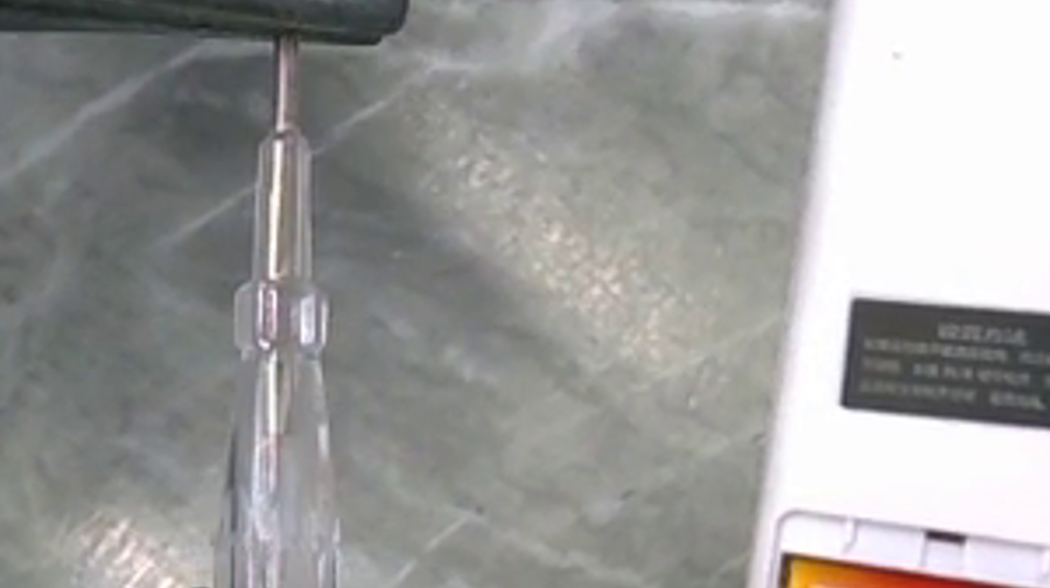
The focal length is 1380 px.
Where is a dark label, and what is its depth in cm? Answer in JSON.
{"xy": [922, 358], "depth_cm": 20.5}
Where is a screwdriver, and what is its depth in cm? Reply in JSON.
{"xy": [278, 523], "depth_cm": 14.8}
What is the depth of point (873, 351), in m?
0.21
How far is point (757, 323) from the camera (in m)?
0.23
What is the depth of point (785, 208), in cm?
22.9
